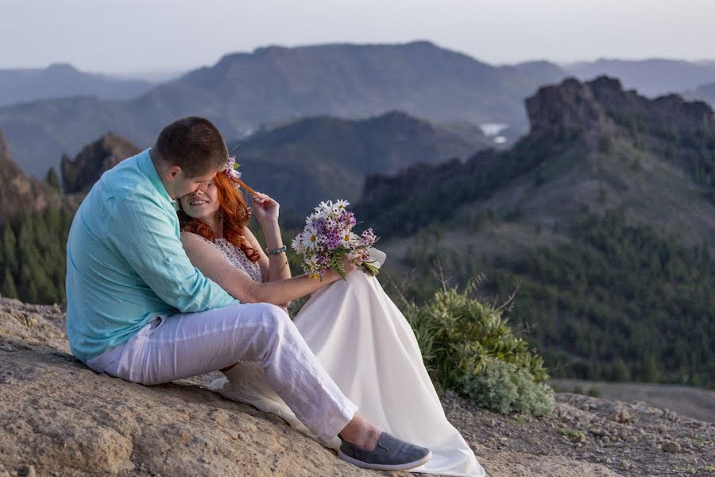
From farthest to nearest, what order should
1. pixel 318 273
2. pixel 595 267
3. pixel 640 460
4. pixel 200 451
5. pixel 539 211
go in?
pixel 539 211, pixel 595 267, pixel 640 460, pixel 318 273, pixel 200 451

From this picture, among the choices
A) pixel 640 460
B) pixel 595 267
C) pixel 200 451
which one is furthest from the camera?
pixel 595 267

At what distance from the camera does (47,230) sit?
3997cm

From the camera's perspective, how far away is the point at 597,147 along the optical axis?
76812 mm

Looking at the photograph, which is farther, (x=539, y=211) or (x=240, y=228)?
(x=539, y=211)

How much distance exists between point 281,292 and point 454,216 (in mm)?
73625

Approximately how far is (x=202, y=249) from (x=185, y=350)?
0.55m

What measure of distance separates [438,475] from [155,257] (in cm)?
195

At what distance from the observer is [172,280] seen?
157 inches

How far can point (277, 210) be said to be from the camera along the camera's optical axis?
197 inches

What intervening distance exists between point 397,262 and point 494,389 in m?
48.0

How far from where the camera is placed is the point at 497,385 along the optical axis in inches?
297

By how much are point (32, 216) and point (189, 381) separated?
39.2 m

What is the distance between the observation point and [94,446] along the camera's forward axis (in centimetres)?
369

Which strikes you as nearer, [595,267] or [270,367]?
[270,367]

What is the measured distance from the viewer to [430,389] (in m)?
4.96

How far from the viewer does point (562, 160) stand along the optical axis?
78812mm

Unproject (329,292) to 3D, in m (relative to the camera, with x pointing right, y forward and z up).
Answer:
(-0.16, 4.81, -0.30)

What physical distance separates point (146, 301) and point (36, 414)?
0.74 meters

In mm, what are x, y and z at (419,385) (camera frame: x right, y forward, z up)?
(348, 4848, -832)

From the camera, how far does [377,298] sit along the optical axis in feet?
15.7

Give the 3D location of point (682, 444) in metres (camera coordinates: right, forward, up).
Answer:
(2.67, 7.04, -1.69)

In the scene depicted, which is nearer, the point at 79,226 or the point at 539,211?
the point at 79,226
